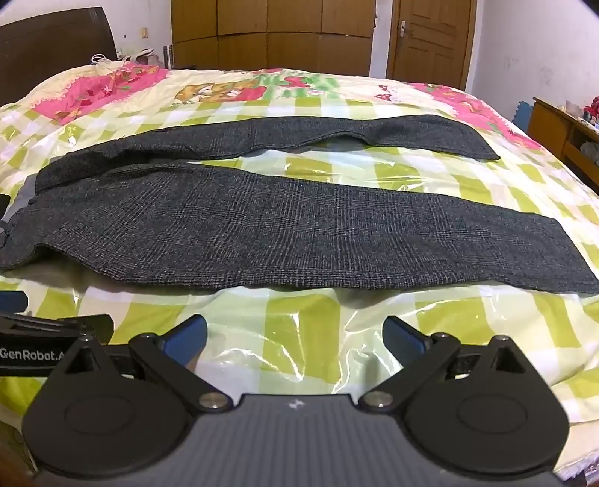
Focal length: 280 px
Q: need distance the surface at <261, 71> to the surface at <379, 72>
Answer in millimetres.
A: 1689 mm
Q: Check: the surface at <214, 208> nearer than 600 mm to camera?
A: Yes.
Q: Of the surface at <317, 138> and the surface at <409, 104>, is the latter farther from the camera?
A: Yes.
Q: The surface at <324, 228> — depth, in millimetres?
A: Depth: 274 mm.
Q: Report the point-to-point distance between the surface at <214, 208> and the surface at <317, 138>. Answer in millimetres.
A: approx 190 mm
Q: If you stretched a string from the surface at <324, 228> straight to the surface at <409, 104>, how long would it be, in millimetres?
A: They're about 506 mm apart.
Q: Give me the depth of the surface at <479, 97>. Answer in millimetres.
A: Roughly 2132 mm.
